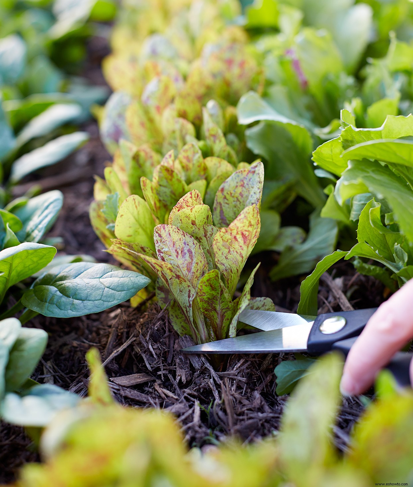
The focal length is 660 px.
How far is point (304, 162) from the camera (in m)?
0.496
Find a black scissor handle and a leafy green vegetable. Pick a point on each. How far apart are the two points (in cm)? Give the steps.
Black scissor handle: at (342, 333), depth: about 35.6 cm
Leafy green vegetable: at (82, 289), depth: about 39.8 cm
Offset across the image: about 15.0 cm
Depth offset = 39.8 - 35.6 = 4.2 cm
Distance = sqrt(offset across the image^2 + depth offset^2) = sqrt(15.0^2 + 4.2^2) = 15.6 cm
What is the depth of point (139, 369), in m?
0.416
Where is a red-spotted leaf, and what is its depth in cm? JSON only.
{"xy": [236, 245], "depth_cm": 38.2}
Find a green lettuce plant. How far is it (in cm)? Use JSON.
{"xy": [193, 239], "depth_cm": 38.2}
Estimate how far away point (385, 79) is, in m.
0.508
